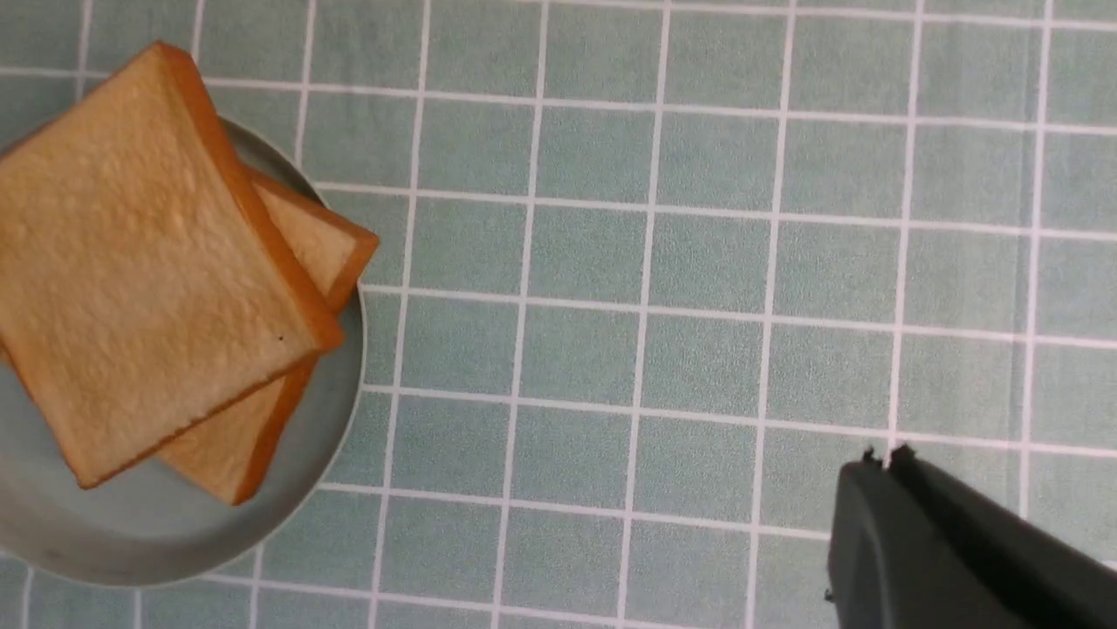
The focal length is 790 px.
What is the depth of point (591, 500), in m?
0.31
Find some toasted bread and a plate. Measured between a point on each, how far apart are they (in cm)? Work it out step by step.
Toasted bread: pixel (164, 308), depth ≈ 27.5 cm
Plate: pixel (141, 531), depth ≈ 31.7 cm
Difference across the image ≈ 9.3 cm
Depth difference = 31.7 - 27.5 = 4.2 cm
Total distance = √(difference across the image² + depth difference²) = √(9.3² + 4.2²) = 10.2 cm
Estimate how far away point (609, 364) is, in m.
0.31
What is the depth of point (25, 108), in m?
0.33
